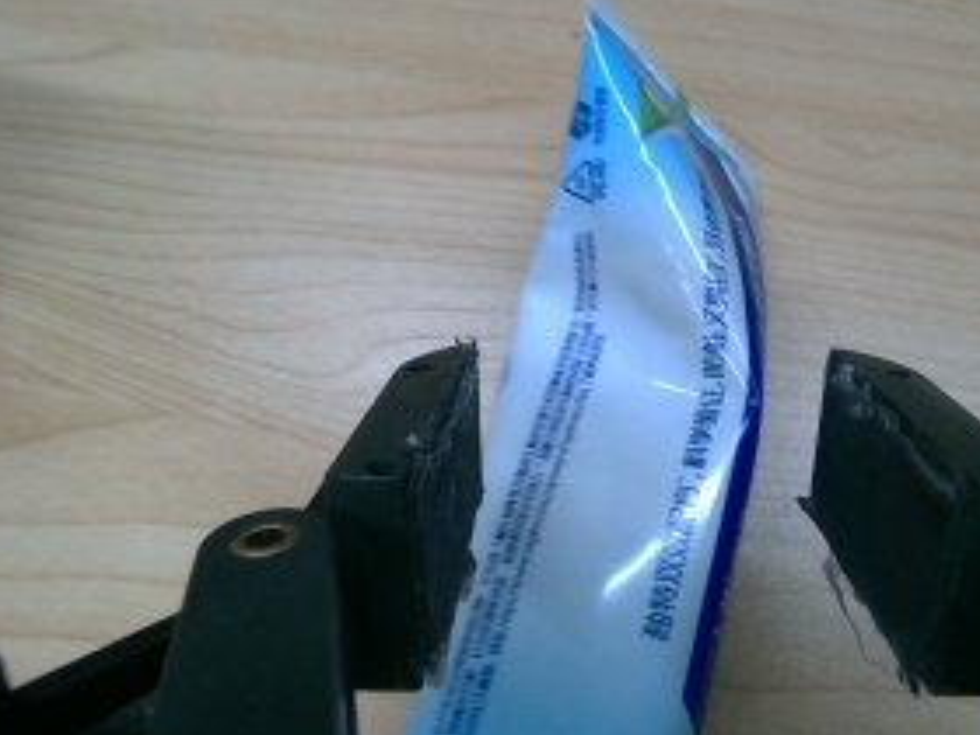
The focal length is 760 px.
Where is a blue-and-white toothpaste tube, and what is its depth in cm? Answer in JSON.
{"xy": [558, 712], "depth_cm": 9.9}
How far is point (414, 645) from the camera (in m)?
0.078
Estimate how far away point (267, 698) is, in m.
0.052
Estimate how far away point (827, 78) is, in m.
0.180
